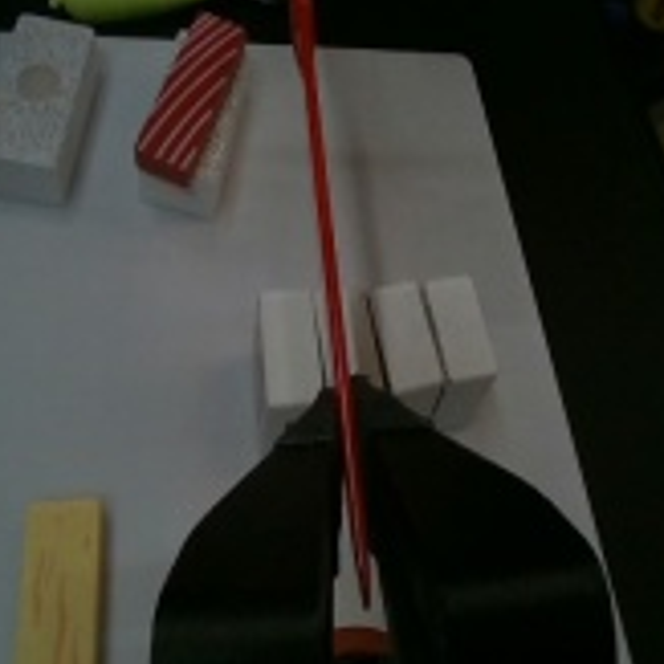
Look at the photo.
I'm checking: pixel column 629, row 494 further than 50 cm from the camera?
no
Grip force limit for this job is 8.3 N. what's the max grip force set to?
The grip force limit is 8.3 N.
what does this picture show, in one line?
A view down a black two-finger gripper holding something thin and red over a white surface with blocks on it.
Between the white board @ column 59, row 356 and pixel column 107, row 75, which is further from where the shot was taken?
pixel column 107, row 75
what's the real distance the white board @ column 59, row 356 to pixel column 26, row 181
A rough figure will do.
6 cm
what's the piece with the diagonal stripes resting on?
It's resting on a white block.
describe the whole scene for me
A black gripper holds a thin red object above a white board with rounded corners. Several white blocks stand in a row just past the gripper tips, with more blocks toward the top left, one under a red-and-white striped piece. A light wooden piece lies at the lower left, and the area around the board is dark.
